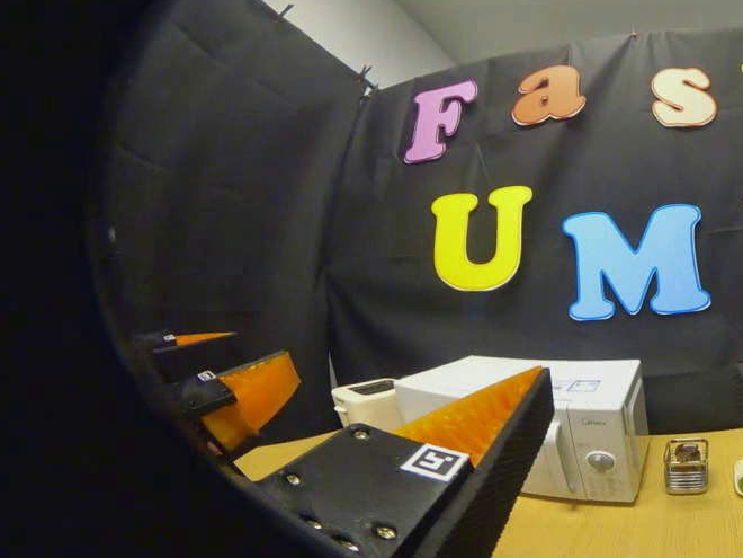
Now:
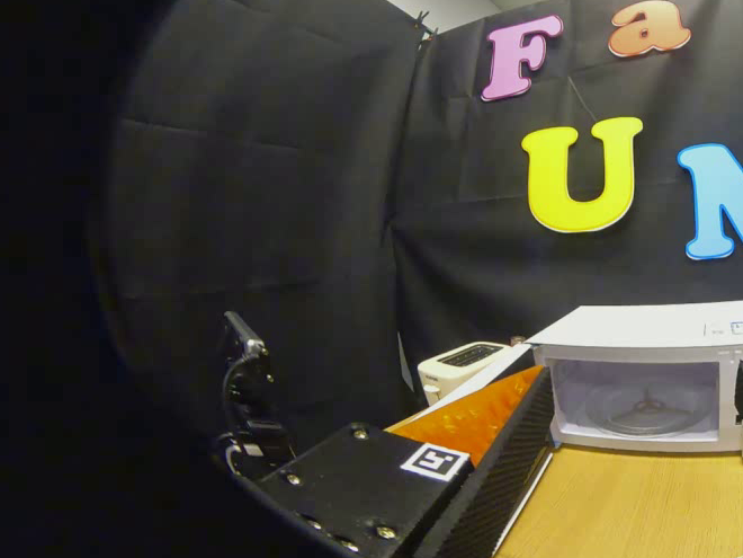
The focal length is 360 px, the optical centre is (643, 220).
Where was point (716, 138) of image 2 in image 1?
[601, 205]
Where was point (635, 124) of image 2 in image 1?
[525, 193]
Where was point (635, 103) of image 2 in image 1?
[530, 171]
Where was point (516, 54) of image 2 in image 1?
[435, 119]
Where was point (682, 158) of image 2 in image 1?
[567, 226]
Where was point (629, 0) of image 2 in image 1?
[538, 65]
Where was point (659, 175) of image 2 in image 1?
[548, 240]
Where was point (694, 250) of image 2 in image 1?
[576, 312]
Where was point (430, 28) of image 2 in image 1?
[372, 83]
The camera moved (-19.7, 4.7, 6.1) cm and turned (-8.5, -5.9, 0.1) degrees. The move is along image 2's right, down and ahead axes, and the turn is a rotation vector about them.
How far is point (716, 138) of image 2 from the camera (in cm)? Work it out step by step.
Same point in image 1: (601, 205)
Lens distortion: too large to triangulate
Depth by eye ≈ 85.3 cm
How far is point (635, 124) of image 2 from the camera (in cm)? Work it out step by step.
Same point in image 1: (525, 193)
Lens distortion: too large to triangulate
Depth by eye ≈ 88.8 cm
